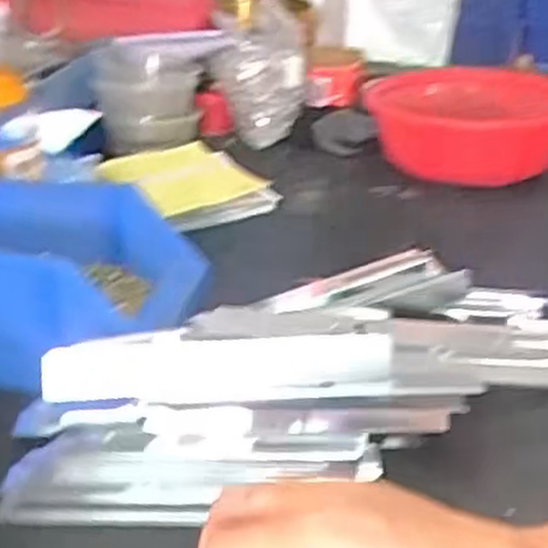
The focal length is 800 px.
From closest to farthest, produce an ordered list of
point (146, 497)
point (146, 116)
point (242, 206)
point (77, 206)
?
point (146, 497)
point (77, 206)
point (242, 206)
point (146, 116)

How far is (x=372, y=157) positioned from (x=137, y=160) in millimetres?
308

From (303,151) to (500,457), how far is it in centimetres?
61.2

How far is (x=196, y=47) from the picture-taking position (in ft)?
3.40

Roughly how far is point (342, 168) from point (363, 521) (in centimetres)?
77.2

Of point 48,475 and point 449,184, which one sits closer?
point 48,475

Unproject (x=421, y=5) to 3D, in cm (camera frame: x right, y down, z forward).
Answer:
(28.3, -51.6, 153.5)

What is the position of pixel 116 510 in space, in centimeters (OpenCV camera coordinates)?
(-9.2, 13.8, 46.8)

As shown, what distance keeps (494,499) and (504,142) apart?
1.695 feet

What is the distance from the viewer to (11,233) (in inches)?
26.45

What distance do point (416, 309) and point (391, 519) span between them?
1.150 feet

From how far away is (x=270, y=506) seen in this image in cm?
31.2

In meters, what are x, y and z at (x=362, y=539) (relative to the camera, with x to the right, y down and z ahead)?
(0.031, 0.094, 0.280)

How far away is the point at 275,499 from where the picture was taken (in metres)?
0.32

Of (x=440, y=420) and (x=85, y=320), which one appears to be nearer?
(x=440, y=420)

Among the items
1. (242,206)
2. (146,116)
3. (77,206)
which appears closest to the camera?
(77,206)

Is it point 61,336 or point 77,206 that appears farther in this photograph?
point 77,206

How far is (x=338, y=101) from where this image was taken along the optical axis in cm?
122.3

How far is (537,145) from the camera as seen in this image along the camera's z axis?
90.9 centimetres

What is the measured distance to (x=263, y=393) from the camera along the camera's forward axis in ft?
1.61

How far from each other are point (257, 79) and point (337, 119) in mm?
125

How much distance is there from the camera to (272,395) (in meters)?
0.49

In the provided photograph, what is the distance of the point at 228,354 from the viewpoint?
491mm
